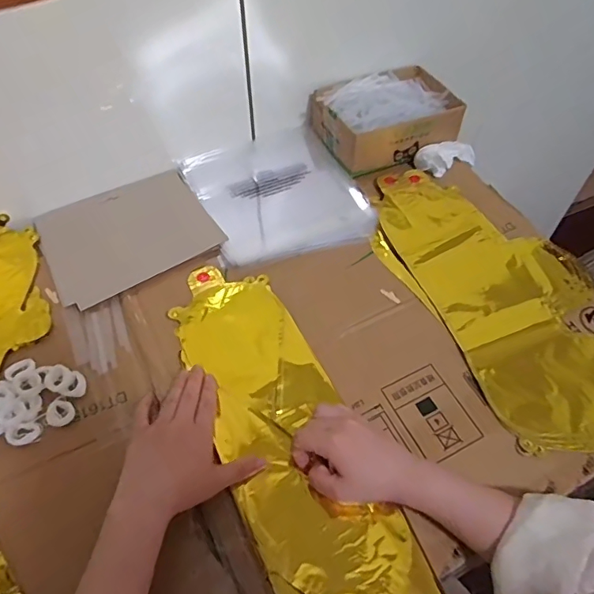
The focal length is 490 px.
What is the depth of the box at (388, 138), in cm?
70.9
